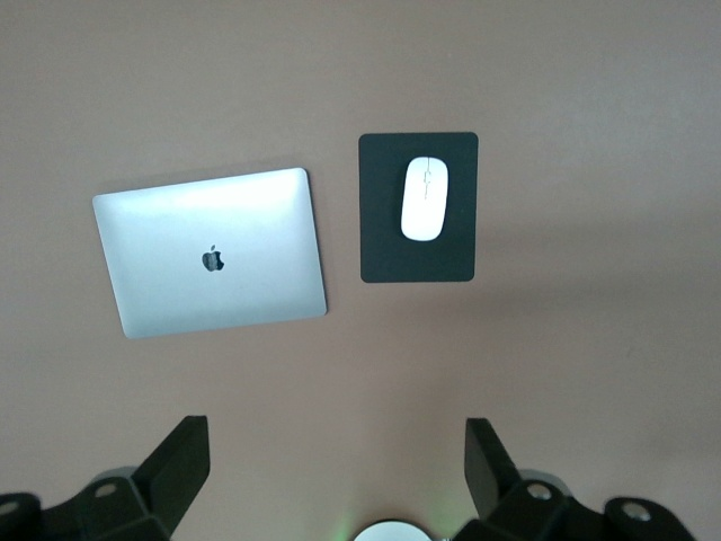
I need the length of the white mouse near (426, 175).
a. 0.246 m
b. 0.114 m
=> b
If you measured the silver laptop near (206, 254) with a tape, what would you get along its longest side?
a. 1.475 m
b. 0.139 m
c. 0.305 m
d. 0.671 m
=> c
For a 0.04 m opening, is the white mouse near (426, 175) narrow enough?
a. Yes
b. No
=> b
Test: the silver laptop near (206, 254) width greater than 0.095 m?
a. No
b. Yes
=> b
